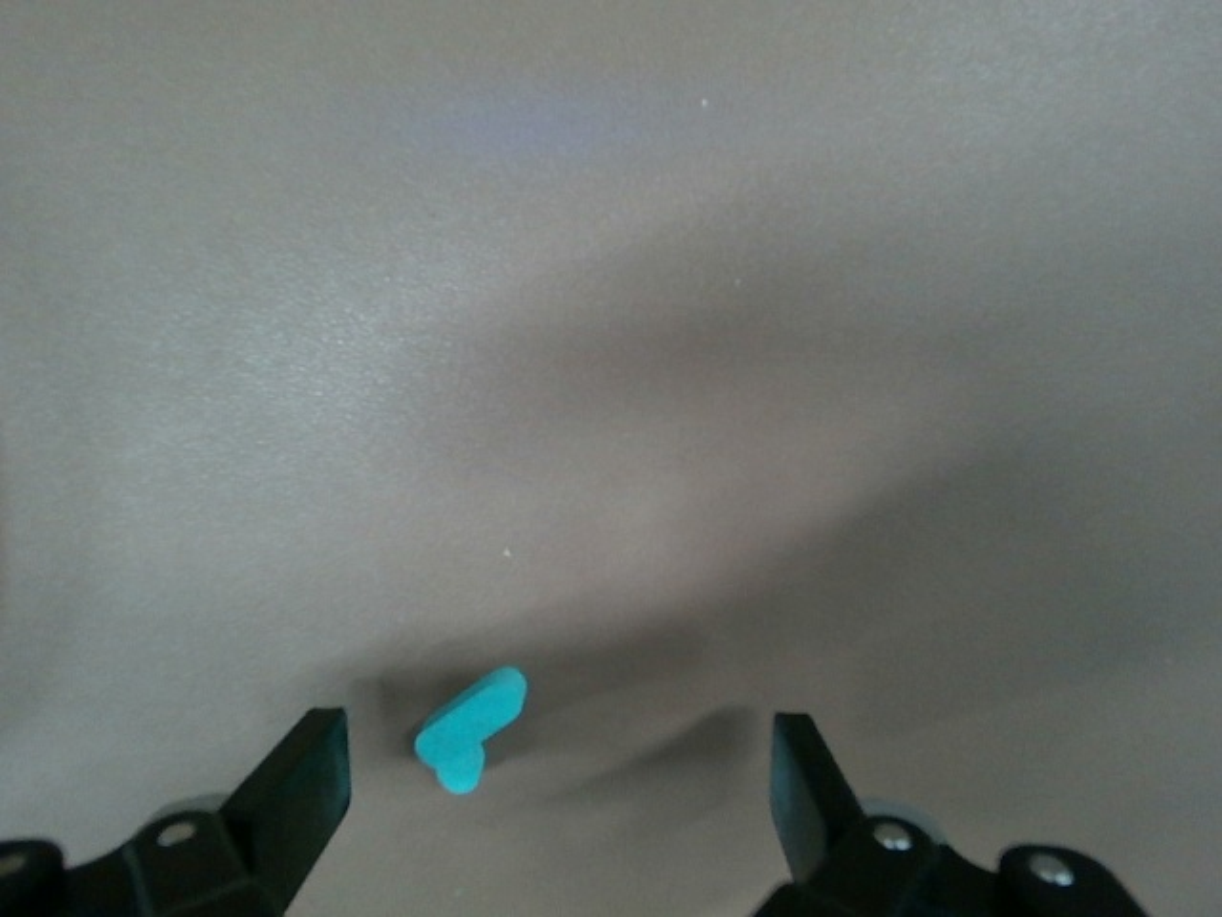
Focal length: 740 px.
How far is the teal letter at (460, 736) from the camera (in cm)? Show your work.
Physical size ≈ 2.6 cm
Edge pixels: (435, 778), (503, 667)
Size in the image = √((503 - 435)² + (778 - 667)²) = 130 px
Depth = focal length × physical size / size in the image = 740 × 2.6 / 130 = 14.8 cm
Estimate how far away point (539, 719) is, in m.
0.16
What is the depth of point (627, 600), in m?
0.15
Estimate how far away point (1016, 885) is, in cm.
9.4
